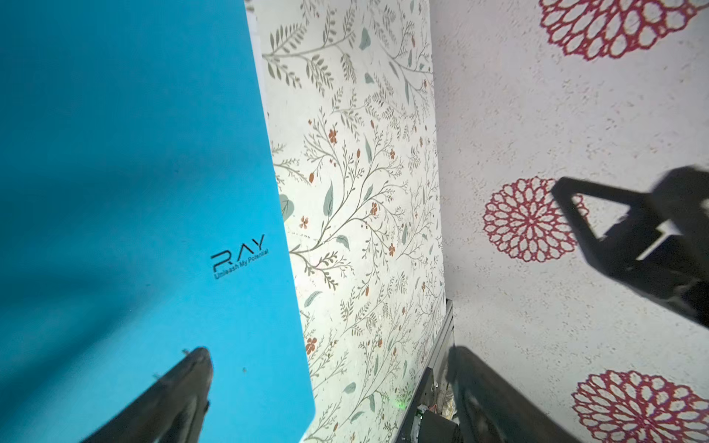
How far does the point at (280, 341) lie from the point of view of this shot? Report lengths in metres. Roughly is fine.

0.18 metres

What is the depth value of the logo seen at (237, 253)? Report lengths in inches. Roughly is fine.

6 inches

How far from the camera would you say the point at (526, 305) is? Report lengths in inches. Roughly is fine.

22 inches

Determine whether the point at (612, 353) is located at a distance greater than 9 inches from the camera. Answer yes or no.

yes

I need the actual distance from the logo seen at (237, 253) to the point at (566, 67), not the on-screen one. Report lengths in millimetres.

609 millimetres

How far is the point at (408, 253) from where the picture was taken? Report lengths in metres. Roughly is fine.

0.40 metres

